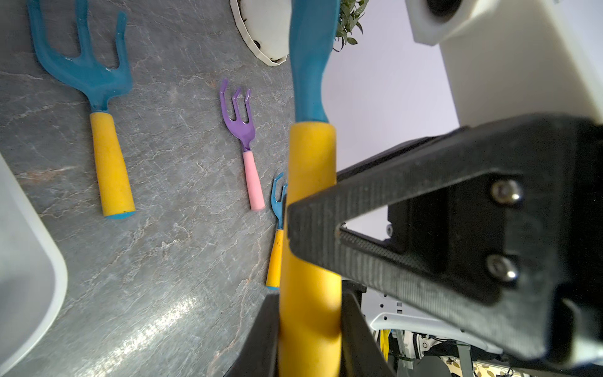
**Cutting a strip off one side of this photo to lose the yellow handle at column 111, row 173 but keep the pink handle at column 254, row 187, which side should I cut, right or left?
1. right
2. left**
2.

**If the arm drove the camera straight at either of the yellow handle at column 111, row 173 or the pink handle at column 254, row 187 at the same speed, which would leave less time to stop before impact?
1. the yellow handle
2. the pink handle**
1.

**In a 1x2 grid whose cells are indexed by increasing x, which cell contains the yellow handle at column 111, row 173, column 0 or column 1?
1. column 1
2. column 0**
2.

